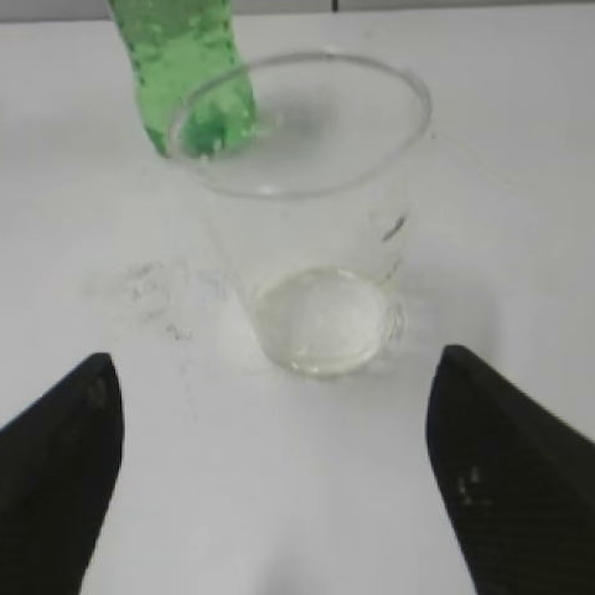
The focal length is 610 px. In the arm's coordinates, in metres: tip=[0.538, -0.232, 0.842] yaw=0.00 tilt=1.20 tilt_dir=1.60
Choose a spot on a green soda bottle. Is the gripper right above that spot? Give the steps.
Green soda bottle: at (179, 42)
Where the gripper would land: (296, 546)
Offset right in the picture ≈ -0.042 m
Offset up in the picture ≈ 0.200 m
Picture right, in the arm's axes = (cos(yaw), sin(yaw)) = (cos(0.00), sin(0.00)) = (1.000, 0.000)
Picture up, in the arm's axes = (-sin(yaw), cos(yaw)) = (0.000, 1.000)
Move = offset right * picture right + offset up * picture up = -0.042 * (1.000, 0.000) + 0.200 * (0.000, 1.000) = (-0.042, 0.200) m
Target = tip + move = (0.538, -0.232) + (-0.042, 0.200) = (0.496, -0.032) m
Distance to move = sqrt((-0.042)^2 + 0.200^2) = 0.204 m
Lined up (within 0.02 m)? 0.204 >= 0.02, so no
